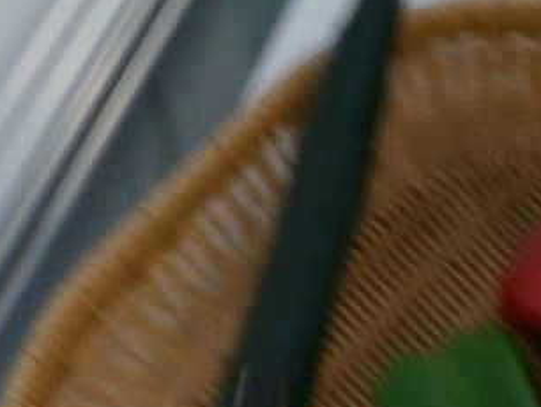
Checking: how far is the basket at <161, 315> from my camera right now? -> Roughly 51.3 cm from the viewpoint.
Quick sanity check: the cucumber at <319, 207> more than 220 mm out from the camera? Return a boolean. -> True
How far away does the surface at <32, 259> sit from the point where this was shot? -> 70.4 cm, roughly.
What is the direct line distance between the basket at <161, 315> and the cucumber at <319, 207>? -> That's roughly 9.6 cm.
